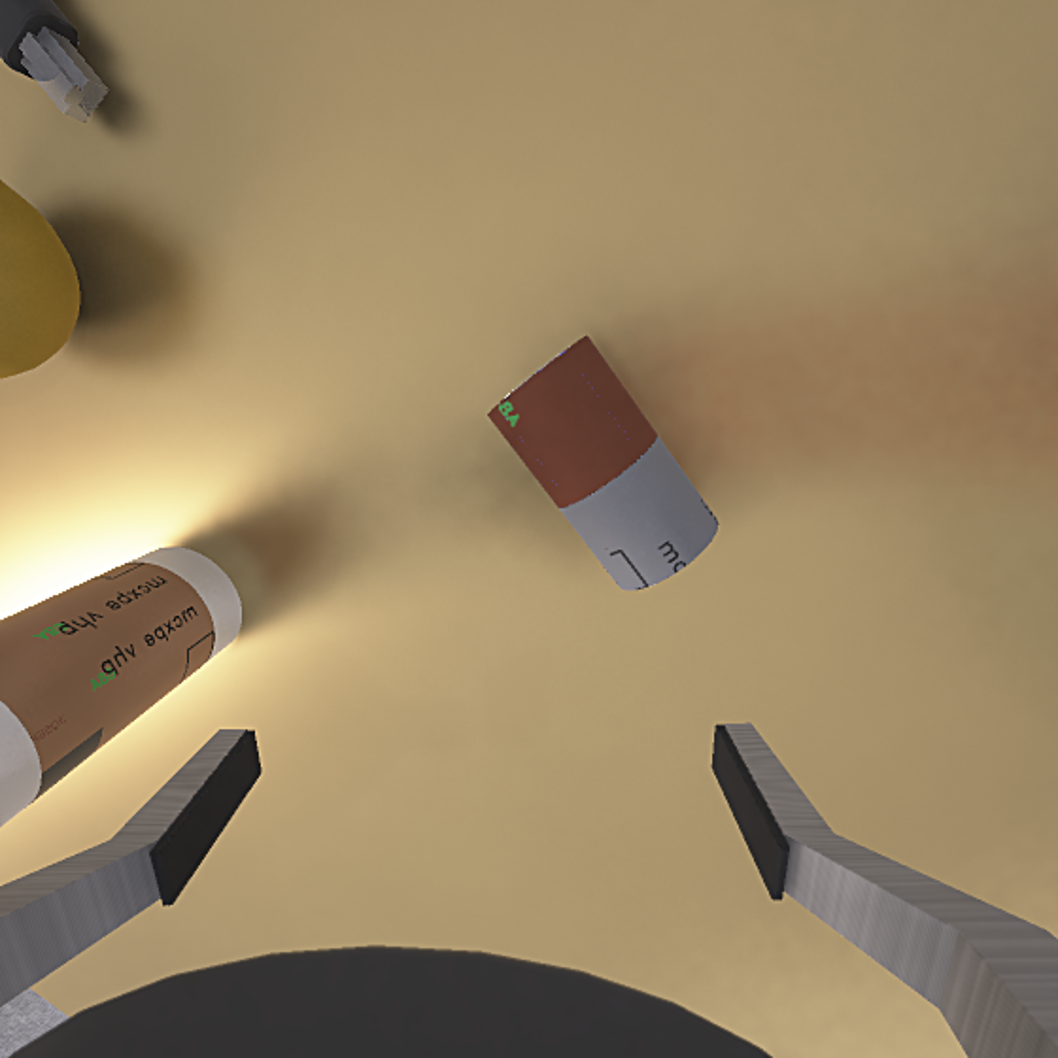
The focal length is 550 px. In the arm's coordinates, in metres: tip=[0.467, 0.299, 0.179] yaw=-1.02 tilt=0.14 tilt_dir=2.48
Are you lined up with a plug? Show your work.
Plug: pixel (50, 55)
Going straight down, the gripper lands at: (534, 581)
Error right in the image ~ -0.121 m
Error up in the image ~ 0.146 m
Image right, in the arm's axes = (cos(yaw), sin(yaw)) = (cos(-1.02), sin(-1.02)) = (0.523, -0.852)
Image up, in the arm's axes = (-sin(yaw), cos(yaw)) = (0.852, 0.523)
Move = error right * image right + error up * image up = -0.121 * (0.523, -0.852) + 0.146 * (0.852, 0.523) = (0.061, 0.179) m
Goal = tip + move = (0.467, 0.299) + (0.061, 0.179) = (0.528, 0.478) m
Length of the move = sqrt(0.061**2 + 0.179**2) = 0.189 m
Lined up (within 0.02 m)? 0.189 >= 0.02, so no
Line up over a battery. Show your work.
Battery: pixel (605, 467)
Going straight down, the gripper lands at: (534, 581)
Error right in the image ~ 0.022 m
Error up in the image ~ 0.045 m
Image right, in the arm's axes = (cos(yaw), sin(yaw)) = (cos(-1.02), sin(-1.02)) = (0.523, -0.852)
Image up, in the arm's axes = (-sin(yaw), cos(yaw)) = (0.852, 0.523)
Move = error right * image right + error up * image up = 0.022 * (0.523, -0.852) + 0.045 * (0.852, 0.523) = (0.050, 0.005) m
Goal = tip + move = (0.467, 0.299) + (0.050, 0.005) = (0.517, 0.304) m
Length of the move = sqrt(0.050**2 + 0.005**2) = 0.050 m
Lined up before moving (within 0.02 m)? 0.050 >= 0.02, so no
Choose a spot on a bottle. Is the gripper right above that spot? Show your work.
Bottle: pixel (102, 662)
Going straight down, the gripper lands at: (534, 581)
Error right in the image ~ -0.109 m
Error up in the image ~ -0.004 m
Image right, in the arm's axes = (cos(yaw), sin(yaw)) = (cos(-1.02), sin(-1.02)) = (0.523, -0.852)
Image up, in the arm's axes = (-sin(yaw), cos(yaw)) = (0.852, 0.523)
Move = error right * image right + error up * image up = -0.109 * (0.523, -0.852) + (-0.004) * (0.852, 0.523) = (-0.060, 0.091) m
Goal = tip + move = (0.467, 0.299) + (-0.060, 0.091) = (0.407, 0.390) m
Length of the move = sqrt((-0.060)**2 + 0.091**2) = 0.109 m
Lined up (within 0.02 m)? 0.109 >= 0.02, so no
